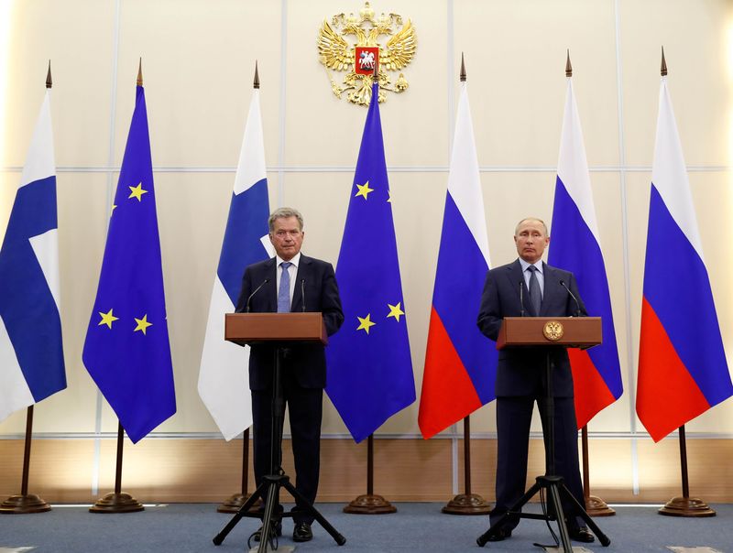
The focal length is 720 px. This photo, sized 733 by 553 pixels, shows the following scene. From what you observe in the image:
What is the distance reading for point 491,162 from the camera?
4863 millimetres

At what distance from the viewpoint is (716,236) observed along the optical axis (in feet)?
15.5

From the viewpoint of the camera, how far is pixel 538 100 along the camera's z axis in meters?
4.91

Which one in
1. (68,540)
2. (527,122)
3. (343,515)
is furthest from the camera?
(527,122)

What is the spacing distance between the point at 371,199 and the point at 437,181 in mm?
699

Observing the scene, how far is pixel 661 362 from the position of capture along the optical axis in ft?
13.4

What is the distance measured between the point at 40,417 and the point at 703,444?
13.9 ft

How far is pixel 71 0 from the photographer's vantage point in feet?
16.5

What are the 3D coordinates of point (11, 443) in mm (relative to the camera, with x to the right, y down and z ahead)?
(-2252, 1061, 4562)

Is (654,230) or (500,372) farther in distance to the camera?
(654,230)

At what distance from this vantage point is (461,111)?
14.6 feet

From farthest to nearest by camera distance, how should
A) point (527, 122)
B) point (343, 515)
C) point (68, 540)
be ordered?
point (527, 122)
point (343, 515)
point (68, 540)

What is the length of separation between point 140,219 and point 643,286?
3.03 m

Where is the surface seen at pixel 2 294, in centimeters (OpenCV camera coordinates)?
(-211, 10, 418)

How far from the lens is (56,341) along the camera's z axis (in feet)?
13.8

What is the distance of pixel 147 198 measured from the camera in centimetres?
436

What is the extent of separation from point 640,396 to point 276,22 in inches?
135

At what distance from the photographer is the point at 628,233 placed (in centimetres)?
475

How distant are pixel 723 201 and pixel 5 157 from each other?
481cm

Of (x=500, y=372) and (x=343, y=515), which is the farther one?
(x=343, y=515)

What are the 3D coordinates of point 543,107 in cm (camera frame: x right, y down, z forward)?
(121, -115, 490)

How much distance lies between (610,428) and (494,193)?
5.57 feet

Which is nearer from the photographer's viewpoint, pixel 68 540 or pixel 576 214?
pixel 68 540
